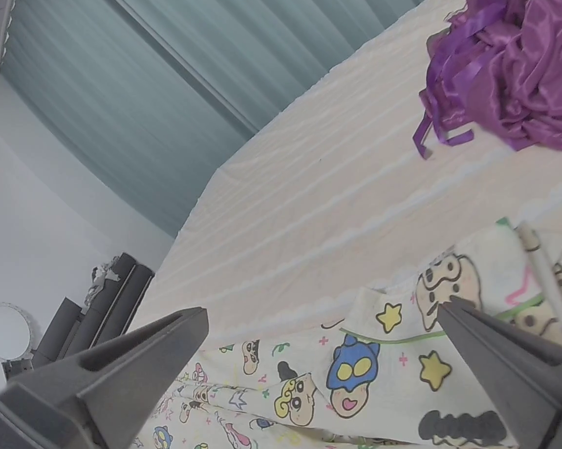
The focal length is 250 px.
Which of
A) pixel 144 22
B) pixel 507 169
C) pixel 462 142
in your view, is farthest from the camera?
pixel 144 22

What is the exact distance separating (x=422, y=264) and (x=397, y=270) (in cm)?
2.3

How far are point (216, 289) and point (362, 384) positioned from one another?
361mm

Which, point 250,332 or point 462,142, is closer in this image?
point 462,142

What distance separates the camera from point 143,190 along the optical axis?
217.7cm

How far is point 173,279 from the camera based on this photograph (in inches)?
30.17

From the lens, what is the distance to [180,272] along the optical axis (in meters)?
0.748

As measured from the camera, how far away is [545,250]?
10.2cm

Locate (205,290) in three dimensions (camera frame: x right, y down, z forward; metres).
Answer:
(-0.152, 0.134, 0.510)

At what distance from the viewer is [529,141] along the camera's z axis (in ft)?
0.484

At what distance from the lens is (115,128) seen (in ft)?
5.807

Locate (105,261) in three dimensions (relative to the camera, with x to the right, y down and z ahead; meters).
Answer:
(-1.717, 0.407, 2.265)

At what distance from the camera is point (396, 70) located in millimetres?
461

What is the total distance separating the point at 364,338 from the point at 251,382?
0.497ft

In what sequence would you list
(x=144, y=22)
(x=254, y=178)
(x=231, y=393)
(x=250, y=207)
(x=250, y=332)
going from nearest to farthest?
1. (x=231, y=393)
2. (x=250, y=332)
3. (x=250, y=207)
4. (x=254, y=178)
5. (x=144, y=22)

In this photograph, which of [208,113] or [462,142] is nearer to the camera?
[462,142]

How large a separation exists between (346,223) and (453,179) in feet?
0.431

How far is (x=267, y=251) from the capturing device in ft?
1.362

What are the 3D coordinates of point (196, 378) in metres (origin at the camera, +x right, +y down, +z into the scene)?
(-0.125, 0.223, 0.340)

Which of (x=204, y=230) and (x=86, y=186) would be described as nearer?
(x=204, y=230)

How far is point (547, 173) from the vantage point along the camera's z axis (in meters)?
0.130

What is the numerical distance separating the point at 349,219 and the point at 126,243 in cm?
251.1

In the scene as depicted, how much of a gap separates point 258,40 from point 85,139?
70.76 inches
